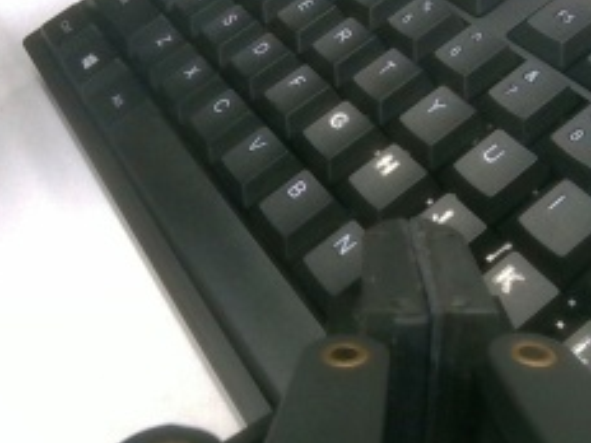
the spot at pixel [388, 126] depth (from camera): 13.3 cm
3D dist the keyboard at [531, 138] to the spot at pixel [29, 355]: 13.6 cm
distance from camera to the keyboard at [531, 138]: 11.7 cm
the spot at pixel [439, 21] z-depth: 14.0 cm
nearer item, the spot at pixel [21, 187] vs the spot at pixel [29, 355]: the spot at pixel [29, 355]
farther from camera (the spot at pixel [70, 194] vs the spot at pixel [154, 232]): the spot at pixel [70, 194]
